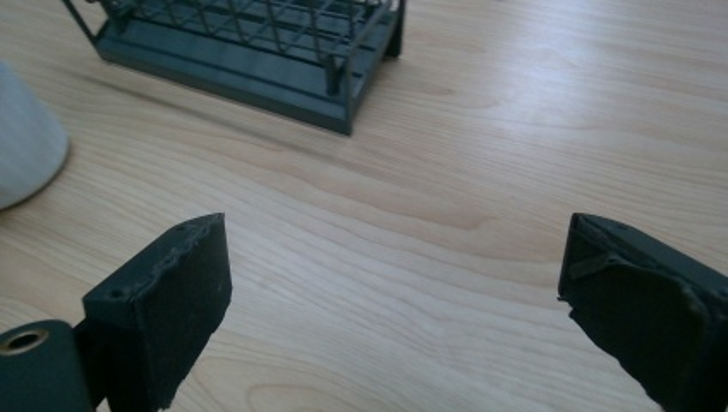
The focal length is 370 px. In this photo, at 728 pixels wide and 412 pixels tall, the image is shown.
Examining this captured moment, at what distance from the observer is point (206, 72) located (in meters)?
0.269

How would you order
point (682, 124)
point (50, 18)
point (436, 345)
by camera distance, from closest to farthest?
1. point (436, 345)
2. point (682, 124)
3. point (50, 18)

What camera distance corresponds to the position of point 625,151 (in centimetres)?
23.1

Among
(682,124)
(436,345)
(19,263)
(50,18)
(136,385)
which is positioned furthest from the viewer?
(50,18)

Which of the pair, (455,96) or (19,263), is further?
(455,96)

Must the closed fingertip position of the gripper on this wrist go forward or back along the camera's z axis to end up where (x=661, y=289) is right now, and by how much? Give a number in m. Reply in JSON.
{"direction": "back", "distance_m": 0.049}

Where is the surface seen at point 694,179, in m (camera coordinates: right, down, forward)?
(0.195, -0.015, 0.218)

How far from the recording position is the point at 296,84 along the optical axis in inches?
9.91

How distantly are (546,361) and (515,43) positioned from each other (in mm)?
243

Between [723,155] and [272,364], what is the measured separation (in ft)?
0.942

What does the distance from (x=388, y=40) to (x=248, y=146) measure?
0.401 feet

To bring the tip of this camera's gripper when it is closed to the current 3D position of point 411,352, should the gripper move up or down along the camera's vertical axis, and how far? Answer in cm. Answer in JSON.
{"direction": "down", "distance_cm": 6.0}

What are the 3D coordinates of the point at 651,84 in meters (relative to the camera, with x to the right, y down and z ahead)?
(0.207, -0.087, 0.266)

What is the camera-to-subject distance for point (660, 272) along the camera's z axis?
6.5 centimetres

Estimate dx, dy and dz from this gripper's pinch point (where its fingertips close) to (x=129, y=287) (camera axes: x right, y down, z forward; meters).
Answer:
(-0.047, 0.007, -0.051)

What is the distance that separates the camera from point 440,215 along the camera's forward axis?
0.209 metres

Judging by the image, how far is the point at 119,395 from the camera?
0.203 ft

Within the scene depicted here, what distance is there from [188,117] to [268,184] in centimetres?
9.0

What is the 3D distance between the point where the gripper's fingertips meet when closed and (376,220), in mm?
96

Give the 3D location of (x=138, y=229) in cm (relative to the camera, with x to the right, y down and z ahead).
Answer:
(-12.8, 1.3, 21.1)

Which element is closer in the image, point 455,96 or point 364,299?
point 364,299

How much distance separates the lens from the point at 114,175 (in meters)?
0.233

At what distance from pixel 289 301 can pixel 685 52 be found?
0.344 metres

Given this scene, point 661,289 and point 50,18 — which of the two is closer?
point 661,289

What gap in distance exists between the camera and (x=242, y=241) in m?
0.204

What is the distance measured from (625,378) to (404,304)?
100 millimetres

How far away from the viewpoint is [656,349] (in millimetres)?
65
